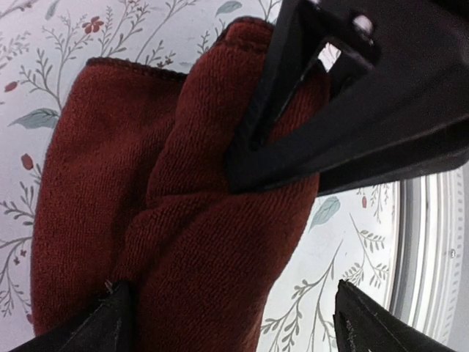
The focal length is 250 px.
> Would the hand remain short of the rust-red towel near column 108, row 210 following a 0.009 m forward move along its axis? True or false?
True
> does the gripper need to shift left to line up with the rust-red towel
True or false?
True
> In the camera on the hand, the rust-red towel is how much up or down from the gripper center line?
Up by 0.030 m
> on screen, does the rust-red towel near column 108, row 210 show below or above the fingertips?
Above
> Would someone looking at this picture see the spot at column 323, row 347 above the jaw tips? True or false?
False
